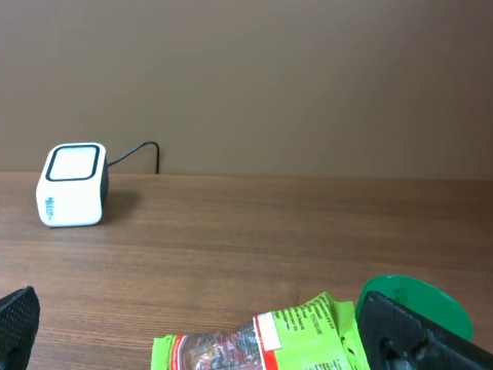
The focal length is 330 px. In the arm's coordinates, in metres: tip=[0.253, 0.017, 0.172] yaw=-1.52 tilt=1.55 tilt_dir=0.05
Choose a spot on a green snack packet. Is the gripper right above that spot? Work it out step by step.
Green snack packet: pixel (303, 337)
Where the gripper would land: below the image
Offset right in the image ≈ 0.070 m
Offset up in the image ≈ 0.092 m
Image right, in the arm's axes = (cos(yaw), sin(yaw)) = (cos(-1.52), sin(-1.52)) = (0.051, -0.999)
Image up, in the arm's axes = (-sin(yaw), cos(yaw)) = (0.999, 0.051)
Move = offset right × image right + offset up × image up = 0.070 × (0.051, -0.999) + 0.092 × (0.999, 0.051) = (0.095, -0.065) m
Goal = tip + move = (0.253, 0.017) + (0.095, -0.065) = (0.348, -0.048) m
Distance to move = √(0.095² + (-0.065)²) = 0.115 m
Lined up (within 0.02 m)? 0.115 ≥ 0.02, so no
